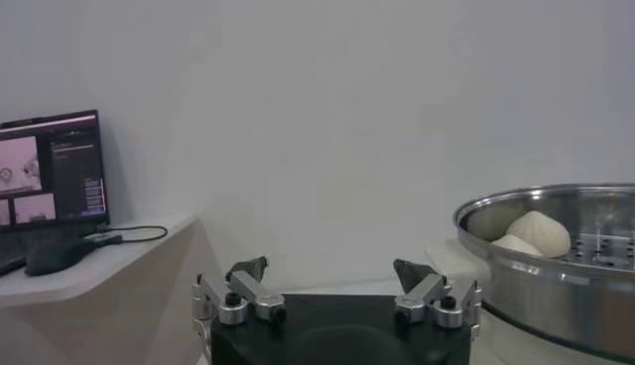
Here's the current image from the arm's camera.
The surface at (x=245, y=51) appears at a camera distance of 68.7 centimetres.
The surface at (x=588, y=335) appears at a camera distance of 25.5 centimetres.
The surface at (x=572, y=30) appears at a camera distance of 62.0 centimetres.
The surface at (x=61, y=334) appears at a camera distance of 85.5 centimetres.
The surface at (x=142, y=94) appears at a camera distance of 72.2 centimetres.
The surface at (x=18, y=260) appears at a camera distance of 50.2 centimetres.
